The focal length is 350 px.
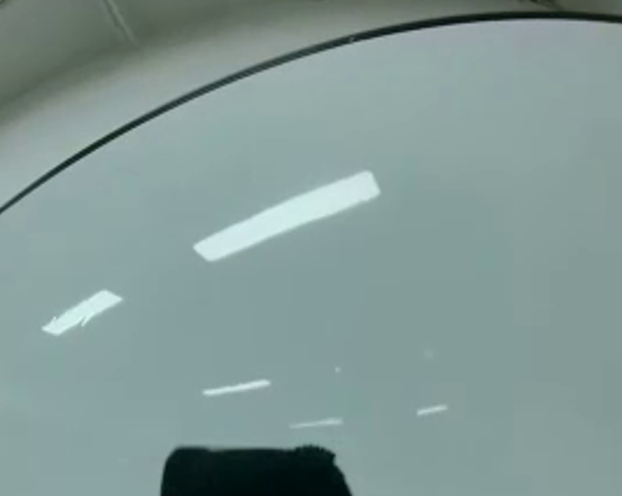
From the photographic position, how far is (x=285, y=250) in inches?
9.27

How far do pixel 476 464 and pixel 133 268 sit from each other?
0.894 feet

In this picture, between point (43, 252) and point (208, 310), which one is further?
point (43, 252)

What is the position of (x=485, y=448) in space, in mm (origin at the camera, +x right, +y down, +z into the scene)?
(83, 83, 135)

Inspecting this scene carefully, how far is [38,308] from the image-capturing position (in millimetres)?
287

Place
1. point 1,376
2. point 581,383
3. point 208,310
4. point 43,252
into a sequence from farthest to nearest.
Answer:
1. point 43,252
2. point 1,376
3. point 208,310
4. point 581,383

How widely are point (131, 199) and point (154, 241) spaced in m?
0.083

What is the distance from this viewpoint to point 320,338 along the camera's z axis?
0.189 metres

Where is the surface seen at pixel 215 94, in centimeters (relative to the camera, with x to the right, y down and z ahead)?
(-10.2, -18.0, 41.0)

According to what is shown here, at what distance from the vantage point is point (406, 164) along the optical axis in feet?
0.841

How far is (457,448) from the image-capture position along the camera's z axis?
0.138m

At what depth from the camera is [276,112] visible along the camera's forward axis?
34.3 centimetres

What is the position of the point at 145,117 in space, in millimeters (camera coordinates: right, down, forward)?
(-202, -178, 440)

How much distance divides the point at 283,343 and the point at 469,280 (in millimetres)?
108

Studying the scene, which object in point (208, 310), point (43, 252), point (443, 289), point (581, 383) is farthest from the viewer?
point (43, 252)

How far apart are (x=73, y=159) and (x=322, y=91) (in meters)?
0.360

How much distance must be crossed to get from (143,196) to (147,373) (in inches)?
7.51

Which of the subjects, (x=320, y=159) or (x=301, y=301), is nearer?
(x=301, y=301)

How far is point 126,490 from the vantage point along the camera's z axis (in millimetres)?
155

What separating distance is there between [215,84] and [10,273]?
33.7 cm

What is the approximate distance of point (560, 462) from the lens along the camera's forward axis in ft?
0.405

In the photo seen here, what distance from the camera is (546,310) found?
170 millimetres

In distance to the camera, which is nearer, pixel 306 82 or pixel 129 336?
pixel 129 336
